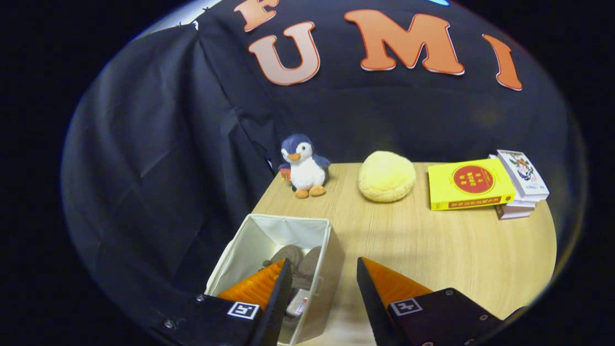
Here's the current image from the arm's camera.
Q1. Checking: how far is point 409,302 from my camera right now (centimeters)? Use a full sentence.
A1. As far as I can tell, point 409,302 is 5.5cm from the camera.

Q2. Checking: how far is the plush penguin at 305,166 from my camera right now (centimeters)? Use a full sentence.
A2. As far as I can tell, the plush penguin at 305,166 is 55.6cm from the camera.

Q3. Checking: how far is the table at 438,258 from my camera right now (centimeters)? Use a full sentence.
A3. As far as I can tell, the table at 438,258 is 28.0cm from the camera.

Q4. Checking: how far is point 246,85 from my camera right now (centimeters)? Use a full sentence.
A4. As far as I can tell, point 246,85 is 71.9cm from the camera.

